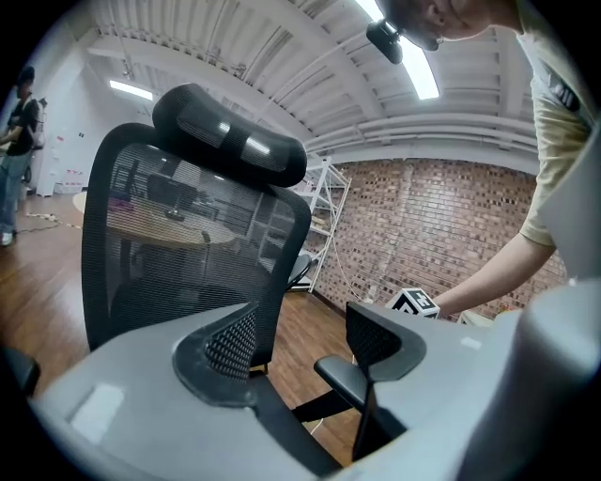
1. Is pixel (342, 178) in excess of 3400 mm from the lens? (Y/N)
N
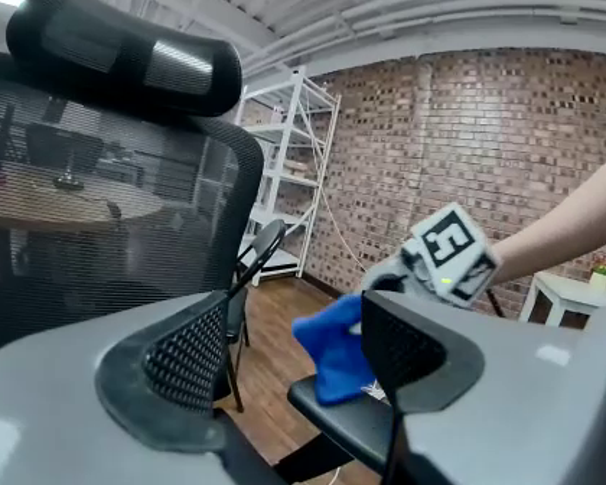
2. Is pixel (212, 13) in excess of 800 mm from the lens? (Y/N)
Y
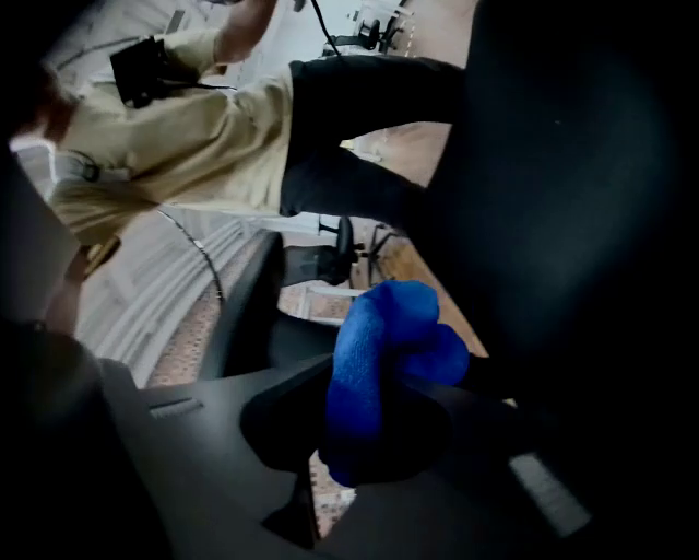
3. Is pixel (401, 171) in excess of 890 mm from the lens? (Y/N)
Y
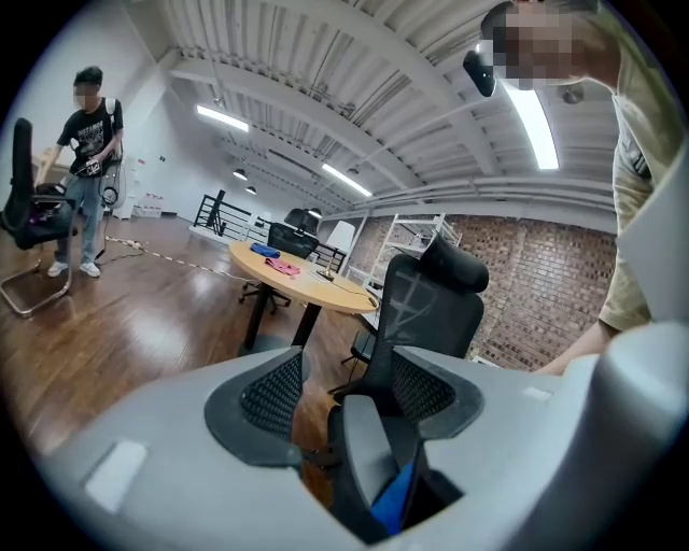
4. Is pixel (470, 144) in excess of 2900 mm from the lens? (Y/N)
N
